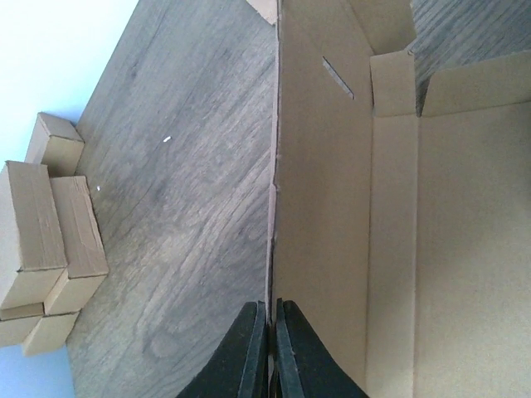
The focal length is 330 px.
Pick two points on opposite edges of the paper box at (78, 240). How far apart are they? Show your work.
Physical span ~ 20.8 cm
Opposite edges: (75, 311), (82, 176)
Span in pixels = sqrt((82 - 75)**2 + (311 - 176)**2) = 135 px
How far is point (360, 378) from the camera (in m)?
0.202
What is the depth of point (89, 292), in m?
0.460
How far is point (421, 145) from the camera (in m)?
0.204
